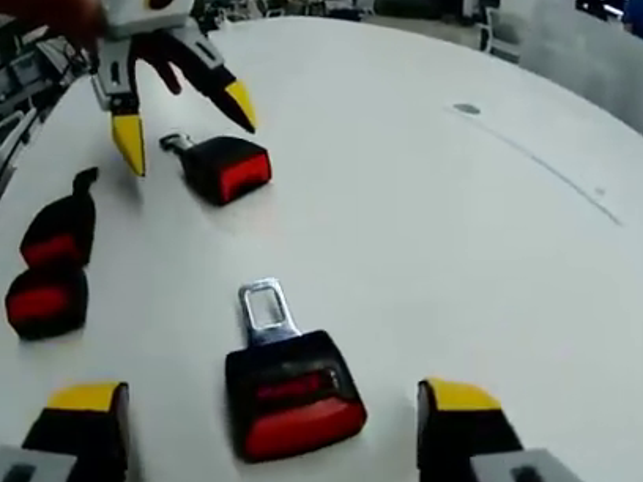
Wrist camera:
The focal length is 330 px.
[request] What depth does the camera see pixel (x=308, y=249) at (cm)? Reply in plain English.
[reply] Maybe 20.4 cm.
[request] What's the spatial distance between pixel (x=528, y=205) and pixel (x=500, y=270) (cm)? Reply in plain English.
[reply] It comes to 9.7 cm.
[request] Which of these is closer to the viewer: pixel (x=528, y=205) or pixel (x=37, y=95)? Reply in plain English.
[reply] It looks like pixel (x=528, y=205) is nearer.
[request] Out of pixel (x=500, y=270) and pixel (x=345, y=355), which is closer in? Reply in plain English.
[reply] Pixel (x=345, y=355) is the nearer one.
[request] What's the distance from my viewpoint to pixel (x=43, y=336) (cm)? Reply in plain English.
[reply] 14.1 cm.
